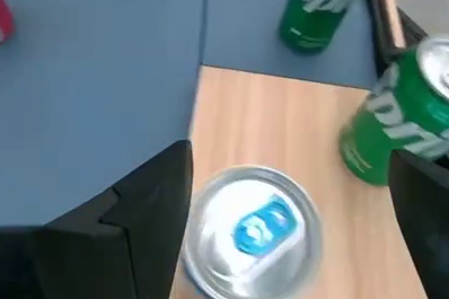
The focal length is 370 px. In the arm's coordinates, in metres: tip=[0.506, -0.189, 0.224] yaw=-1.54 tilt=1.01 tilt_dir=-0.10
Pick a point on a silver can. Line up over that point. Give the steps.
Silver can: at (253, 235)
Going straight down, the gripper lands at: (269, 210)
Gap right in the image ≈ -0.006 m
Gap up in the image ≈ -0.010 m
Image right, in the arm's axes = (cos(yaw), sin(yaw)) = (cos(-1.54), sin(-1.54)) = (0.031, -1.000)
Image up, in the arm's axes = (-sin(yaw), cos(yaw)) = (1.000, 0.031)
Move = gap right × image right + gap up × image up = -0.006 × (0.031, -1.000) + (-0.010) × (1.000, 0.031) = (-0.010, 0.006) m
Target = tip + move = (0.506, -0.189) + (-0.010, 0.006) = (0.496, -0.183) m
Distance to move = √((-0.010)² + 0.006²) = 0.012 m
Lined up before moving (within 0.02 m)? 0.012 < 0.02, so yes
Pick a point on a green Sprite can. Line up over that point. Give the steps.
Green Sprite can: at (431, 102)
Going straight down, the gripper lands at: (269, 210)
Gap right in the image ≈ 0.098 m
Gap up in the image ≈ 0.076 m
Image right, in the arm's axes = (cos(yaw), sin(yaw)) = (cos(-1.54), sin(-1.54)) = (0.031, -1.000)
Image up, in the arm's axes = (-sin(yaw), cos(yaw)) = (1.000, 0.031)
Move = gap right × image right + gap up × image up = 0.098 × (0.031, -1.000) + 0.076 × (1.000, 0.031) = (0.079, -0.096) m
Target = tip + move = (0.506, -0.189) + (0.079, -0.096) = (0.585, -0.285) m
Distance to move = √(0.079² + (-0.096)²) = 0.124 m
Lined up before moving (within 0.02 m)? 0.124 ≥ 0.02, so no
